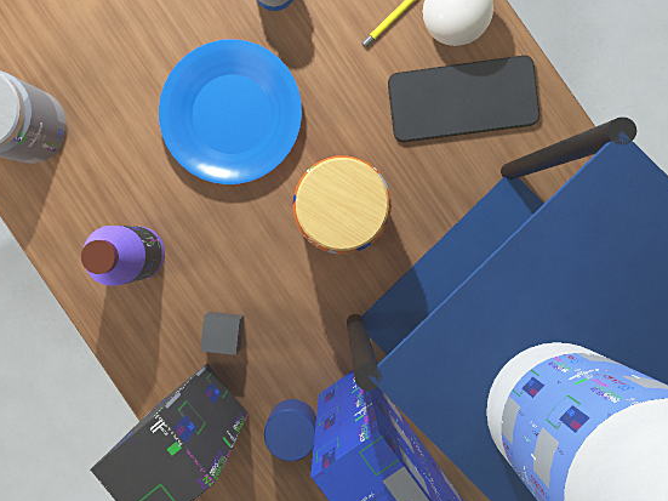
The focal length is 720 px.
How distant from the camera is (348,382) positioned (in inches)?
28.03

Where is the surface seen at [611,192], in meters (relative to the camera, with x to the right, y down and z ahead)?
(0.172, -0.036, 0.465)

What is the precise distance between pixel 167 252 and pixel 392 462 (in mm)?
364

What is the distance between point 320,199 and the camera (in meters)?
0.641

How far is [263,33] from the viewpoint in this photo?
0.751 metres

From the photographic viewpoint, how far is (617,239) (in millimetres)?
466

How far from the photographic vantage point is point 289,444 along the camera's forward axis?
715mm

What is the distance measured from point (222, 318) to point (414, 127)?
0.274 metres

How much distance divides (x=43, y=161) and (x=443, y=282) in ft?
1.445

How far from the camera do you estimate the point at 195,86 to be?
0.745 meters

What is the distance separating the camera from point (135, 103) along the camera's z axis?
75.3 centimetres

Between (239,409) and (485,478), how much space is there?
33.4cm

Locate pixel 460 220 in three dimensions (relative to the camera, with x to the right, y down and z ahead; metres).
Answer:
(0.128, -0.031, 0.752)

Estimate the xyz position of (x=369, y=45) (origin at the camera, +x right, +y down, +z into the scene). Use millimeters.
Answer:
(36, -211, 752)

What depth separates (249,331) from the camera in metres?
0.758

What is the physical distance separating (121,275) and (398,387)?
1.003 ft

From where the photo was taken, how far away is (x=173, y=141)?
2.419ft
